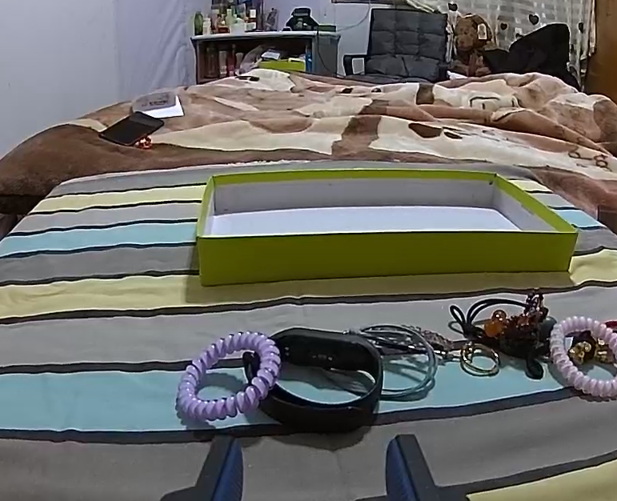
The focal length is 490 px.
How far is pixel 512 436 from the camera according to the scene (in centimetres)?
19.6

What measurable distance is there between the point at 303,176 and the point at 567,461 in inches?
13.33

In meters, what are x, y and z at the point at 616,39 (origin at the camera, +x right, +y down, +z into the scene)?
(1.401, -1.037, 1.811)

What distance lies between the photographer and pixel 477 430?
0.659ft

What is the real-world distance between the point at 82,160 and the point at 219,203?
20.43 inches

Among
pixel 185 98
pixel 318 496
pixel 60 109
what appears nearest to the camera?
pixel 318 496

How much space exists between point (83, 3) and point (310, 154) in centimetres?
156.6

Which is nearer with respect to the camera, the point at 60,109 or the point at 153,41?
the point at 60,109

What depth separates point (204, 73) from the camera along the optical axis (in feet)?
9.000

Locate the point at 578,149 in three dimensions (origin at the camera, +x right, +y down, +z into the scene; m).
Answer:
(0.630, -0.258, 1.021)

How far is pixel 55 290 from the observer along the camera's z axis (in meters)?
0.314

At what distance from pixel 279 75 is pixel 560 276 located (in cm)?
158.3

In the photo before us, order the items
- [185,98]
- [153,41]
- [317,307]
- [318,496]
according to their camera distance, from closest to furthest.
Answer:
1. [318,496]
2. [317,307]
3. [185,98]
4. [153,41]

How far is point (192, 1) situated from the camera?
2.518 meters

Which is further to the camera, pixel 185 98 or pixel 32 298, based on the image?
pixel 185 98

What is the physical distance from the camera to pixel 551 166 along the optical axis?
2.856 ft

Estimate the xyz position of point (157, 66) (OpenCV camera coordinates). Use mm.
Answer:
(-770, -969, 2347)

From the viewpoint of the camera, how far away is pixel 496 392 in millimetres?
225

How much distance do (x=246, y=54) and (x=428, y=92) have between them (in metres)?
1.630

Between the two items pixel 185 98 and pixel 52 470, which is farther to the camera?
pixel 185 98

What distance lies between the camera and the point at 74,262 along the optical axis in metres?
0.352

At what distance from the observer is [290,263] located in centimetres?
32.0

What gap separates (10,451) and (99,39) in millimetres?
2143
